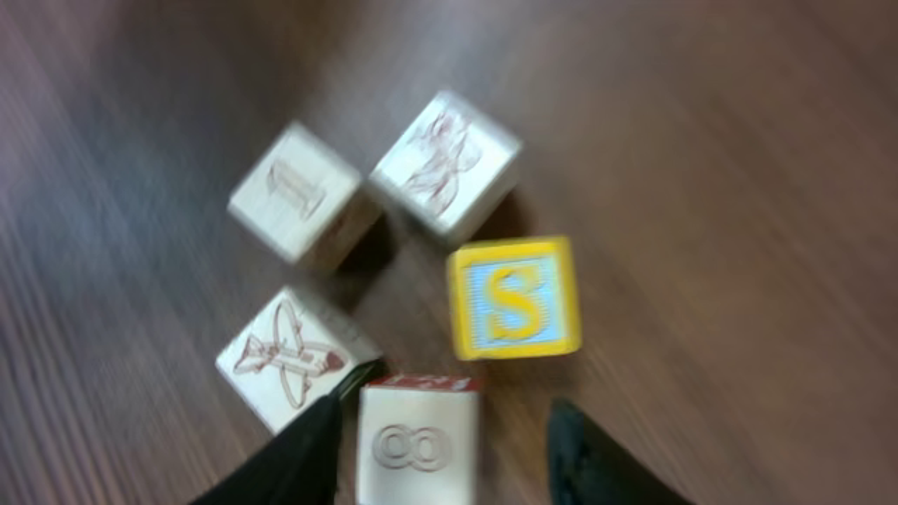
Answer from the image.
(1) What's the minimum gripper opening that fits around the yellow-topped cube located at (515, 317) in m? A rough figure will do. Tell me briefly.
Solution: 0.03 metres wide.
